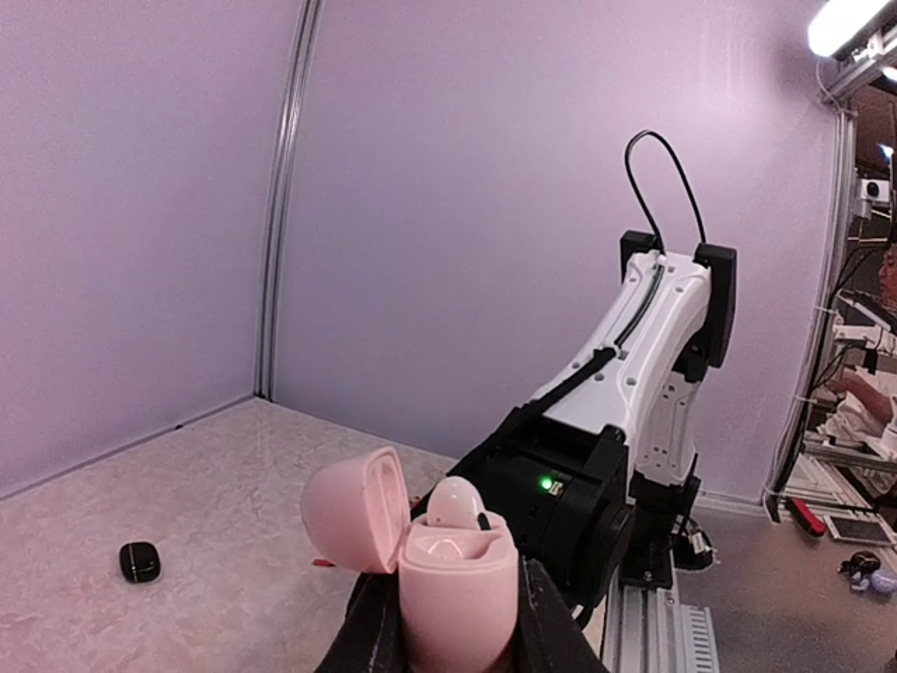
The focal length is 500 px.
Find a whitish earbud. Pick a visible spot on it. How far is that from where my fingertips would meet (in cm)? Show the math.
Where the fingertips would meet: pixel (456, 582), depth ~ 9.4 cm
Whitish earbud: pixel (456, 505), depth ~ 9.4 cm
Ahead = object depth - fingertip depth = 9.4 - 9.4 = 0.0 cm
Right of the fingertips ~ 0.0 cm
Down from the fingertips ~ -1.8 cm
Straight-line distance = sqrt(ahead**2 + right**2 + down**2) = sqrt(0.0**2 + 0.0**2 + (-1.8)**2) = 1.8 cm
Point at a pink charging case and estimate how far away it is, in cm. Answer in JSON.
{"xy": [456, 571], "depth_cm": 6.8}
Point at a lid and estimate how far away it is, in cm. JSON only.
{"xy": [356, 515], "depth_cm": 8.1}
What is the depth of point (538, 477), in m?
0.22
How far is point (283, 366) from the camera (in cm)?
101.0
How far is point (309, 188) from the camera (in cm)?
92.3
